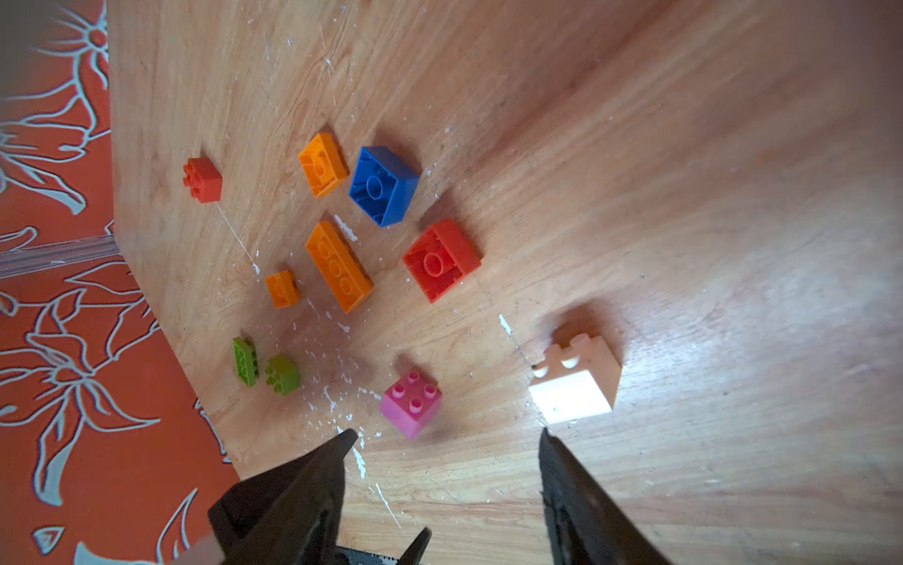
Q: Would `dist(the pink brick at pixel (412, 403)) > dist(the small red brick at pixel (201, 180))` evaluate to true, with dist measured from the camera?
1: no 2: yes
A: 1
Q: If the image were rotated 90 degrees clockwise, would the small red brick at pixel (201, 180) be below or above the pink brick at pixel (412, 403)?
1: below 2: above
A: 2
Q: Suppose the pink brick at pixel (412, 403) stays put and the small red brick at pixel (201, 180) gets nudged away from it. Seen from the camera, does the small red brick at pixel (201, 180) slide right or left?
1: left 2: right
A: 1
